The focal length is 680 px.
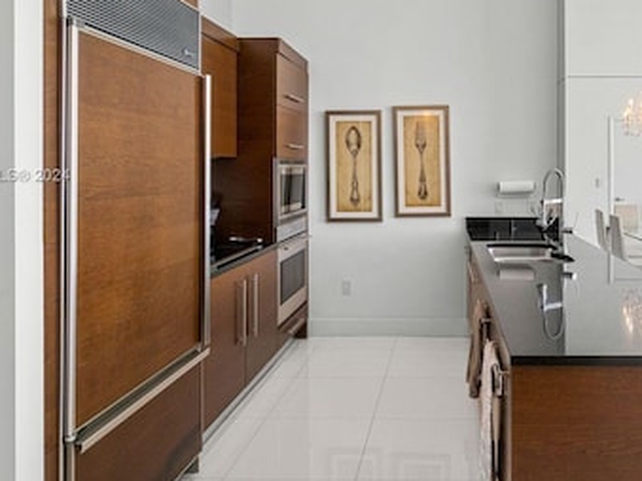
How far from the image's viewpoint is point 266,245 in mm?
4566

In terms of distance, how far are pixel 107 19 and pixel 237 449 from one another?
216 centimetres

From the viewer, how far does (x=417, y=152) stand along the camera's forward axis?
545 cm

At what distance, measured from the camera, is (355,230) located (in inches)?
222

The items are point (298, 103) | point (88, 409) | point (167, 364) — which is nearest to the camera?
point (88, 409)

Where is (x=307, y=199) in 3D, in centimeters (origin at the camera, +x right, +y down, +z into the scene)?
(-10, -34, 564)

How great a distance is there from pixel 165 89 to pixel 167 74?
0.06 meters

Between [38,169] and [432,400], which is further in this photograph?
[432,400]

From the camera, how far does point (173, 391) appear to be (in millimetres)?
2897

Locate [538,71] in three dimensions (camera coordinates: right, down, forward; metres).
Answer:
(1.74, -1.36, 5.20)

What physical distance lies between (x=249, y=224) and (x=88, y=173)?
248 cm

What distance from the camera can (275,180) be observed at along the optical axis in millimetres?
4609

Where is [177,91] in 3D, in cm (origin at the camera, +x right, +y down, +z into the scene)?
(-57, -60, 281)

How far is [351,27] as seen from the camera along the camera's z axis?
5.47 m

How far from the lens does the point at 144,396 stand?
259 cm

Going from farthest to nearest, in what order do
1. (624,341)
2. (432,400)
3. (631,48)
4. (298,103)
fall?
(631,48) → (298,103) → (432,400) → (624,341)

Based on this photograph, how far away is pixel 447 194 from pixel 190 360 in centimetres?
301

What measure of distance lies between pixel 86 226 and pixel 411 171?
3609 mm

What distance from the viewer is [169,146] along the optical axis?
2.76 meters

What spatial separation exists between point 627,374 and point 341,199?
402cm

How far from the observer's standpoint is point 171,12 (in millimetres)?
2777

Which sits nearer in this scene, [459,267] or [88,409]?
[88,409]

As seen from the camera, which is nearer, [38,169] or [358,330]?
[38,169]
